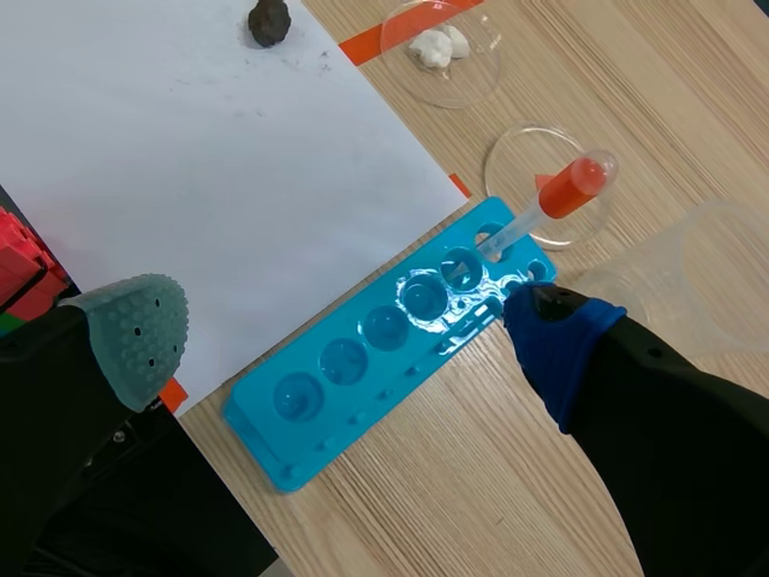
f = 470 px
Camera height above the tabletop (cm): 27
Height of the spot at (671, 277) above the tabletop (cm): 2
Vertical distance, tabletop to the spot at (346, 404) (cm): 5
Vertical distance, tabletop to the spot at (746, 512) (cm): 21
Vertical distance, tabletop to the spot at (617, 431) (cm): 19
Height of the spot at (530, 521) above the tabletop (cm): 0
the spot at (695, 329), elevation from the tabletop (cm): 2
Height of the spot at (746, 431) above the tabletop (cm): 22
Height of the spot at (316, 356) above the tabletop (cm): 5
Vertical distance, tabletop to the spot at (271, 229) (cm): 0
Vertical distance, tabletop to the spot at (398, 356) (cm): 5
